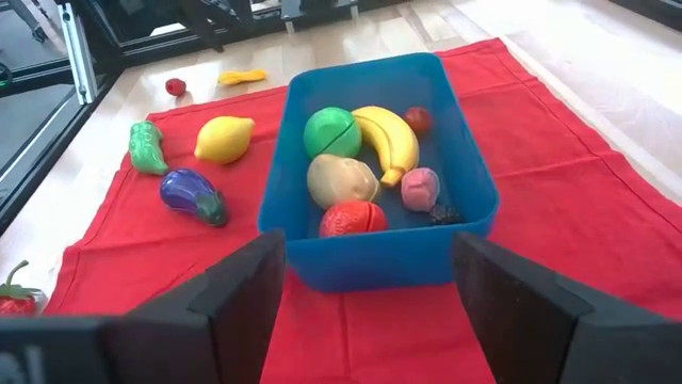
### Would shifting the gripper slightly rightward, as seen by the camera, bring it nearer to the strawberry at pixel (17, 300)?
no

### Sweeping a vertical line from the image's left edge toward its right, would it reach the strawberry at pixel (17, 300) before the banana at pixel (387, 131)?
yes

